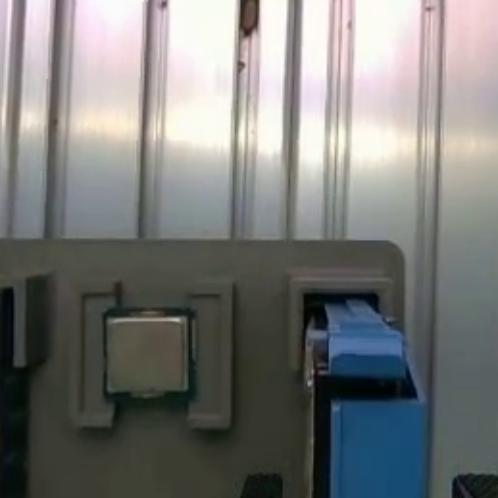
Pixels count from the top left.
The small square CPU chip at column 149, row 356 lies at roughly 30.3 centimetres from the camera.
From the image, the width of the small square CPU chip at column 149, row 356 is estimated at 3.4 centimetres.
